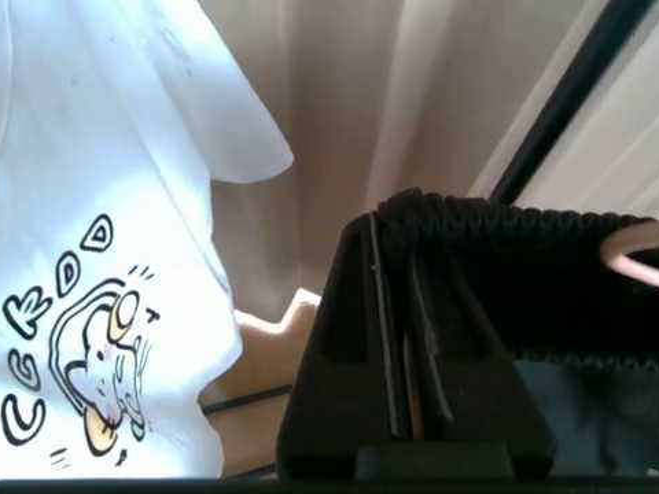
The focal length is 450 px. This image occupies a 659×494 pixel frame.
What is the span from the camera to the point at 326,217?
83.8 cm

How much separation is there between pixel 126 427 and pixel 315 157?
0.445 metres

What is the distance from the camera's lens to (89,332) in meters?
0.393

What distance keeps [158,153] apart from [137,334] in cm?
21.6

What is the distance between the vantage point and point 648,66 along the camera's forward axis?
2.134 feet

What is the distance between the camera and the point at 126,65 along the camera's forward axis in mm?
308

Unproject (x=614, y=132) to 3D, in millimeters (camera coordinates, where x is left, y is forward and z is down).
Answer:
(-544, 805, -219)

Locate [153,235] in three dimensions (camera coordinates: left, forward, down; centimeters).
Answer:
(16.5, 42.6, -1.2)

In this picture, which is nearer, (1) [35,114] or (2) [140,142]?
(1) [35,114]

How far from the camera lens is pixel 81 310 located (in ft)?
1.205

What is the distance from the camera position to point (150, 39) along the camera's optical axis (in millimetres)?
318

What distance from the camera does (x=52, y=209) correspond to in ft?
0.975

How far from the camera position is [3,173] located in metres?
0.249

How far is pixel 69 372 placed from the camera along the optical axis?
1.168 feet

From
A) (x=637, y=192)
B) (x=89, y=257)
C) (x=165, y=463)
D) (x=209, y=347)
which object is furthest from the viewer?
(x=637, y=192)

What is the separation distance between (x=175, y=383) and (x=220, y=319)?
10.8 centimetres

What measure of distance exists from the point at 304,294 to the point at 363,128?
688mm

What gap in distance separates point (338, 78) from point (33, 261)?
1.264 feet

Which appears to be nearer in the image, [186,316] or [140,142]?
[140,142]

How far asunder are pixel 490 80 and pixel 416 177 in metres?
0.260

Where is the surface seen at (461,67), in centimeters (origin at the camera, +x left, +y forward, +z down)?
(-18.1, 58.9, -24.5)

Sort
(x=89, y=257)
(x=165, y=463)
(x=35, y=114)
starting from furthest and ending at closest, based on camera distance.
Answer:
(x=165, y=463)
(x=89, y=257)
(x=35, y=114)

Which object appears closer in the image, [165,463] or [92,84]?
[92,84]
